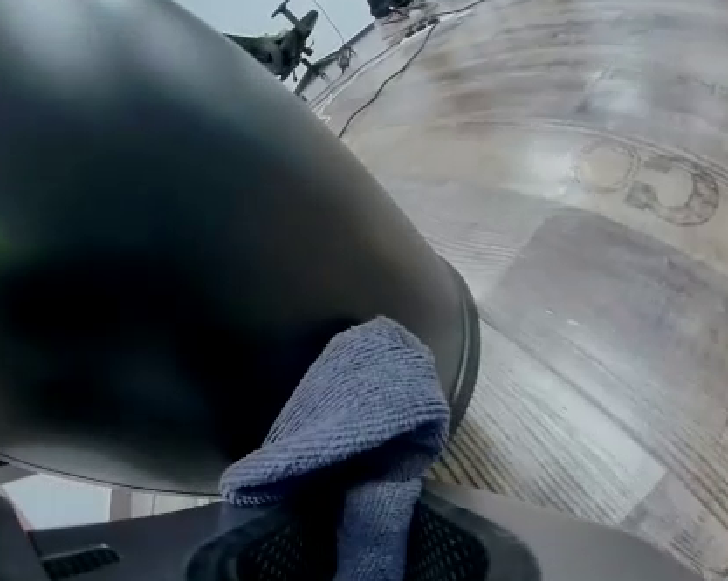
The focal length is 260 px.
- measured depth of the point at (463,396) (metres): 0.138
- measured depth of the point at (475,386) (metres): 0.142
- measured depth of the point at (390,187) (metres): 0.328
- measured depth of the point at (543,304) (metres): 0.140
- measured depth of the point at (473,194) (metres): 0.226
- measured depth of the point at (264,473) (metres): 0.062
